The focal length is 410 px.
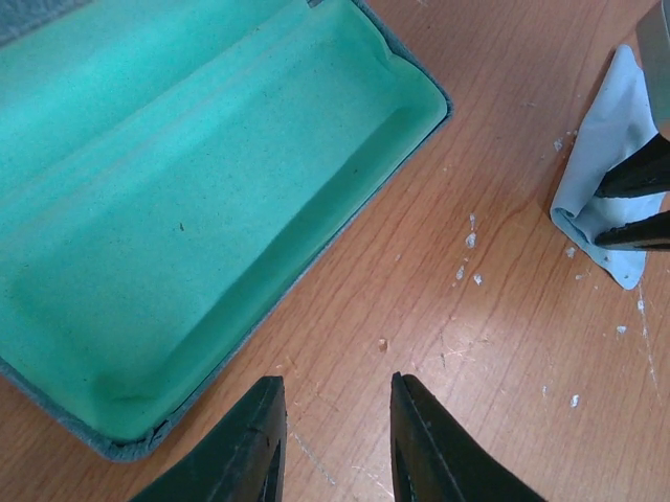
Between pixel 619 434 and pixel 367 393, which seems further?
pixel 619 434

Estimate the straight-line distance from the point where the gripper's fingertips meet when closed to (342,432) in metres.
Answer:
0.050

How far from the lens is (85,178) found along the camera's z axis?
4.59 inches

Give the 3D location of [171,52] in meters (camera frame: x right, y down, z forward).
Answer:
(-0.052, -0.065, 0.132)

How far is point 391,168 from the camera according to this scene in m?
0.143

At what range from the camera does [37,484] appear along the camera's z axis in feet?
0.343

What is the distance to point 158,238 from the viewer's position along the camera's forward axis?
12.5cm

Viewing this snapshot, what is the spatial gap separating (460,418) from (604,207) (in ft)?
0.437

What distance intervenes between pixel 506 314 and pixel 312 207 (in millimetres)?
95

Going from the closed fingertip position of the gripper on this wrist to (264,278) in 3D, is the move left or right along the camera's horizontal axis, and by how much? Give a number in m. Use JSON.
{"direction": "left", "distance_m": 0.023}

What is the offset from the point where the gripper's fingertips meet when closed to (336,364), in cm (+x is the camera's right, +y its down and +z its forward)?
(0.0, 0.4, 4.6)

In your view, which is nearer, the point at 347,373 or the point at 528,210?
the point at 347,373

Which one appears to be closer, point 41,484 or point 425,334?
point 41,484

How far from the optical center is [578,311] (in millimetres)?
189

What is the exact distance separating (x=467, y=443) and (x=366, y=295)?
0.089 meters

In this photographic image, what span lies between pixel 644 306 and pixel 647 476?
0.079 meters

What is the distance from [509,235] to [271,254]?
0.359 feet

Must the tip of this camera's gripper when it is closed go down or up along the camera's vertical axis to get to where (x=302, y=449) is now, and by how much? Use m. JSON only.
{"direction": "down", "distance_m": 0.029}

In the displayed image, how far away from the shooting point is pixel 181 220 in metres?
0.129

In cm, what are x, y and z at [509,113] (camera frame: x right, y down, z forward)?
(8.6, -6.7, 19.7)

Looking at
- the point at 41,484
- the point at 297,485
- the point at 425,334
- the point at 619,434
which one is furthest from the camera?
the point at 619,434

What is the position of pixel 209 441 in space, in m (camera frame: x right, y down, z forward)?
(-0.019, 0.030, 0.064)

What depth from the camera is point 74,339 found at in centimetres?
11.2

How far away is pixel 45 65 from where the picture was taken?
116 millimetres

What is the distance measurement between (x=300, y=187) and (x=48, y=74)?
3.21 inches

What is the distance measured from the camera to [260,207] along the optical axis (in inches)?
5.49

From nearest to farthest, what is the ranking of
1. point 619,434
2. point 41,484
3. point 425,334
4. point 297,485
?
point 41,484 < point 297,485 < point 425,334 < point 619,434
